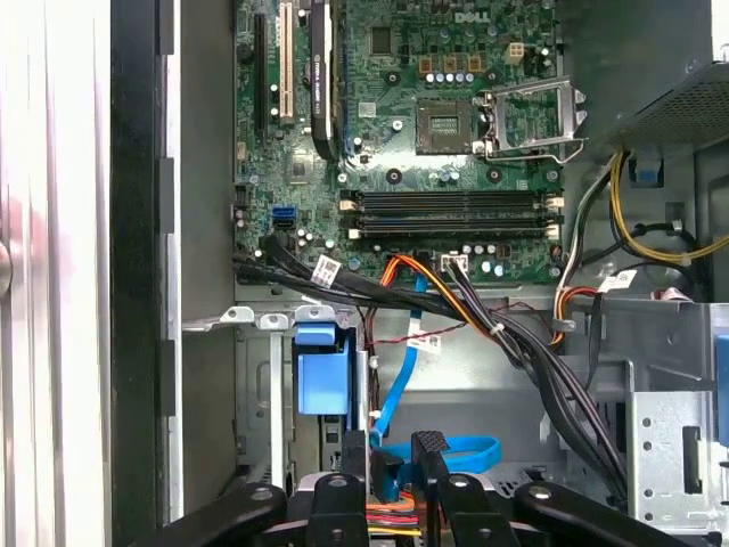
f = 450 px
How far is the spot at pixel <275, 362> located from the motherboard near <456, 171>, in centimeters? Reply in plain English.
The 3D distance between the spot at pixel <275, 362> and the motherboard near <456, 171> comes to 20.8cm.
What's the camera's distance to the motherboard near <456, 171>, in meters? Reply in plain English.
The motherboard near <456, 171> appears at a camera distance of 0.336m.
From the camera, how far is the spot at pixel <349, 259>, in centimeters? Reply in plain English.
The spot at pixel <349, 259> appears at a camera distance of 34.1cm.
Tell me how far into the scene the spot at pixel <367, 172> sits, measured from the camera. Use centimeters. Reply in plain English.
Looking through the camera, the spot at pixel <367, 172> is about 34.3cm away.
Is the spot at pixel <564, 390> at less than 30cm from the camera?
yes
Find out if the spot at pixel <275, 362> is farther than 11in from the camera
no
